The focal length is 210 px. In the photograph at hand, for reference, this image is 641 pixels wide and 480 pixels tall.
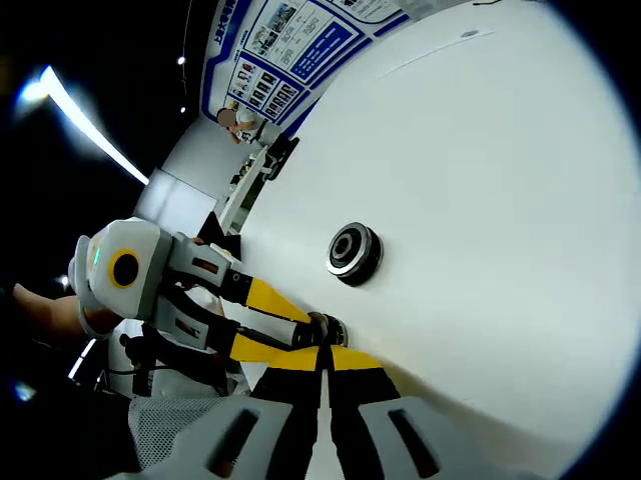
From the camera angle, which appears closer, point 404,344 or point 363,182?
point 404,344

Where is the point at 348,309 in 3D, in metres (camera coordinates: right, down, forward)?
(0.017, 0.045, 0.148)

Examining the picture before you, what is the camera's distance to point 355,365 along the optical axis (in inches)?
3.29

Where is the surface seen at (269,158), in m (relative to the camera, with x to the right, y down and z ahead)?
(-0.578, -0.948, 2.054)

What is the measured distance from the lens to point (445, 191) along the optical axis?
0.12m

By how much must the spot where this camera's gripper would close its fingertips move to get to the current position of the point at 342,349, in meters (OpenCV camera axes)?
(0.005, -0.010, -0.026)

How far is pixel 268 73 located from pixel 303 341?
314.5 centimetres

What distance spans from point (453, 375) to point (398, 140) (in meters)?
0.21

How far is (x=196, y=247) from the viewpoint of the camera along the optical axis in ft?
0.48

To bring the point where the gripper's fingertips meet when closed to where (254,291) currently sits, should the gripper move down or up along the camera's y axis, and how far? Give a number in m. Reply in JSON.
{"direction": "up", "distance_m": 0.032}

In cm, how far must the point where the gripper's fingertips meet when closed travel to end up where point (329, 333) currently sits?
0.7

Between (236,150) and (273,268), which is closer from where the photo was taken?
(273,268)

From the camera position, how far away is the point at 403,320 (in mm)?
110

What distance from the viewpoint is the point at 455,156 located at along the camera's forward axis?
0.12m

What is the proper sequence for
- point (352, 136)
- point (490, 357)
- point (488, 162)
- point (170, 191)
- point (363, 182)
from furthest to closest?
point (170, 191) → point (352, 136) → point (363, 182) → point (488, 162) → point (490, 357)

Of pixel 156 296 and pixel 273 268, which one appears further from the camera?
pixel 273 268

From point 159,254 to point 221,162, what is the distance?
14.384 feet

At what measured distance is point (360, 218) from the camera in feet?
0.60

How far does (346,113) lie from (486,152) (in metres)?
0.34

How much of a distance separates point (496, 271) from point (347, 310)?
0.10 m

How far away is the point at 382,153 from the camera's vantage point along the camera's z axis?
20.1 centimetres

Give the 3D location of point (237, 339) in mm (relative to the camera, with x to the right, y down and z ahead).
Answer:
(-58, 62, 125)

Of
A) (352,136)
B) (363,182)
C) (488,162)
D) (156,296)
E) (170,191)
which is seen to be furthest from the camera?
(170,191)

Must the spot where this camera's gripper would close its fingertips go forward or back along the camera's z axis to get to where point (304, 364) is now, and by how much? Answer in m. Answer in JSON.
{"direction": "back", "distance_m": 0.041}

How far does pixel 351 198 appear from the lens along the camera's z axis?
21.1 centimetres

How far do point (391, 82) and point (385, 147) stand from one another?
20.2 cm

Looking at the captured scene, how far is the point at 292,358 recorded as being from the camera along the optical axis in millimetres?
88
